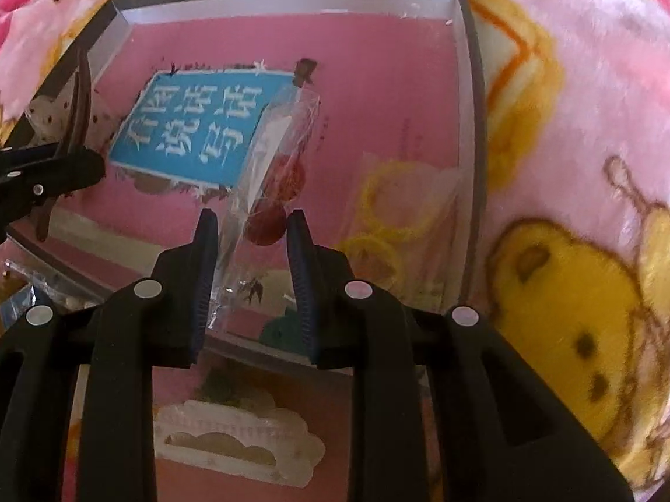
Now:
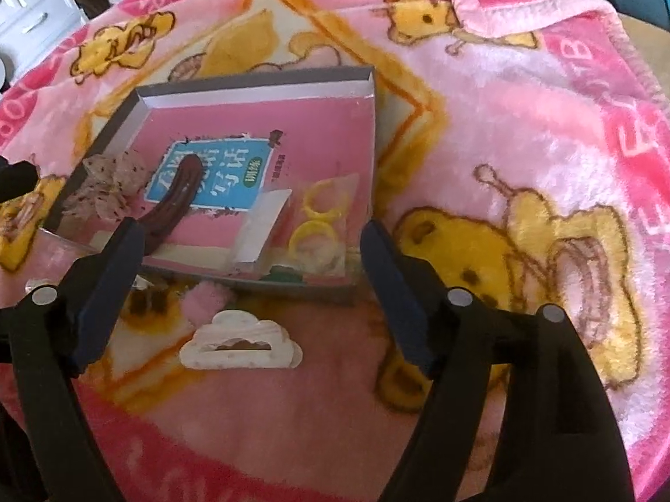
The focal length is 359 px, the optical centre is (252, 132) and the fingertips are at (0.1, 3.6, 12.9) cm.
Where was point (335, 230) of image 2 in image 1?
[405, 259]
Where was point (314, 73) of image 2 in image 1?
out of view
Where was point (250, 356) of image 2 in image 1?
[243, 466]
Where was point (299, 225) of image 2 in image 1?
[343, 238]
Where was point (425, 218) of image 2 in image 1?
[538, 238]
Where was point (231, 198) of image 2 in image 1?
[229, 169]
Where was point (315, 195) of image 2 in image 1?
[374, 190]
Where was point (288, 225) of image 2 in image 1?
[323, 231]
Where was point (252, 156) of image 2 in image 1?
[267, 101]
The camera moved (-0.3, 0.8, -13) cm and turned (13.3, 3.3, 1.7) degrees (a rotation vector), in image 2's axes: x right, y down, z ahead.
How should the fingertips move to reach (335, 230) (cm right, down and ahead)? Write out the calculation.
In image 1: (405, 259)
Lens distortion: significant, but it mostly cancels in the depth
Corrected for the turn = (405, 259) rotated by (-13.3, -3.3, -1.7) degrees = (403, 353)
Parallax in y = 353 - 230 = 123 px
Pixels from centre = 353 - 132 = 221 px
Depth = (focal length × move down - pixels from centre × move ahead) / parallax = (359 × 0.8 - 221 × (-13)) / 123 = (287.2 - (-2873)) / 123 = 3160.2 / 123 = 25.7 cm
Right of the camera ≈ 6.2 cm
Down from the camera ≈ 7.3 cm
Offset = (right, down, depth) - fingertips = (6.2, 7.3, 25.7) - (0.1, 3.6, 12.9) = (6.1, 3.7, 12.8) cm
Is that point where the fingertips would close? no
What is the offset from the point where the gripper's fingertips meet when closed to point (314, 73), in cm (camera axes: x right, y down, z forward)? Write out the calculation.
In image 1: out of view, so can't triangulate
Estimated depth ≈ 36.9 cm
Right of the camera ≈ 6.5 cm
Down from the camera ≈ -6.2 cm
Offset = (right, down, depth) - fingertips = (6.5, -6.2, 36.9) - (0.1, 3.6, 12.9) = (6.4, -9.8, 24.0) cm
Is that point where the fingertips would close? no
